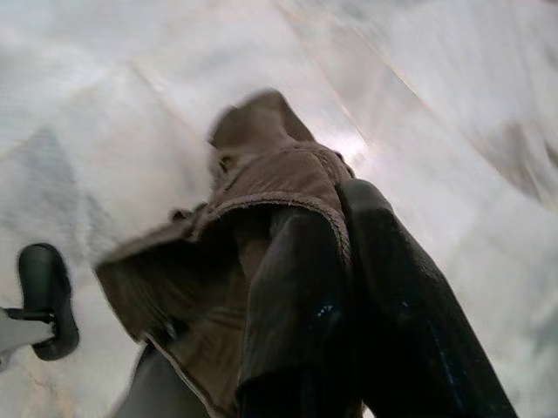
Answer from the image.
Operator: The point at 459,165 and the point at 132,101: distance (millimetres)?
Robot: ~657 millimetres
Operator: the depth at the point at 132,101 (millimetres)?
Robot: ~622 millimetres
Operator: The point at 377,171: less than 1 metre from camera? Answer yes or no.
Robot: yes
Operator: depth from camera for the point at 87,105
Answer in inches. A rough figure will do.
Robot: ~24 inches
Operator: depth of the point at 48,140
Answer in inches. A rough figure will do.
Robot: ~24 inches
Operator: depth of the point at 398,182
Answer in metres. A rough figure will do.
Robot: ~0.71 metres
